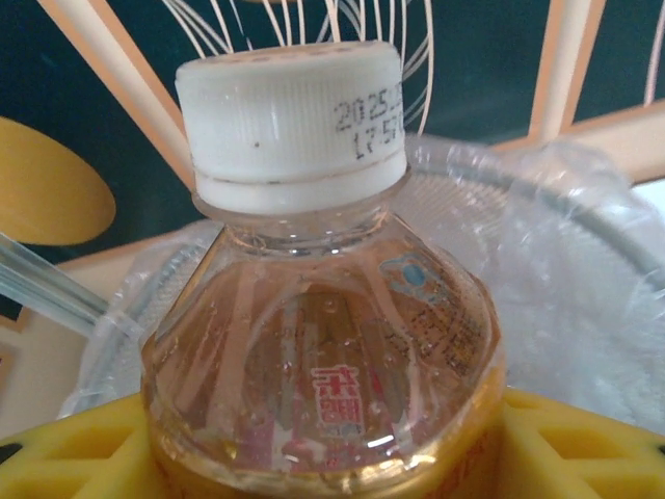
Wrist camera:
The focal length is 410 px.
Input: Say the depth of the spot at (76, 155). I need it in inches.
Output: 14.7 in
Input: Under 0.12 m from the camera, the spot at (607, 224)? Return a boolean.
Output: false
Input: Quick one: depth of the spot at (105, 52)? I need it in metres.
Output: 0.302 m
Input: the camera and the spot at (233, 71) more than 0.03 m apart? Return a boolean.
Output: true
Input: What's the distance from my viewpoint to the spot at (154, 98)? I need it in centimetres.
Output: 33.7 cm
